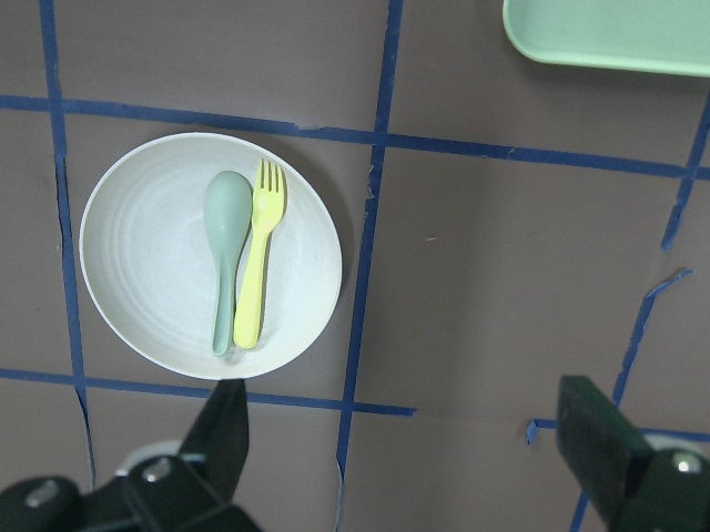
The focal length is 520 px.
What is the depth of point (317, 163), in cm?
39.4
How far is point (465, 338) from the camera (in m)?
0.44
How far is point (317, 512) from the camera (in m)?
0.51
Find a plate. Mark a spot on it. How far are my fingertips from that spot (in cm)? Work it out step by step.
Where the fingertips would meet: at (401, 390), depth ≈ 15.9 cm
Plate: at (144, 248), depth ≈ 41.3 cm
Ahead = object depth − fingertip depth = 41.3 − 15.9 = 25.4 cm
Right of the fingertips ≈ -18.6 cm
Down from the fingertips ≈ -5.1 cm
Distance = √(ahead² + right² + down²) = √(25.4² + (-18.6)² + (-5.1)²) = 31.9 cm
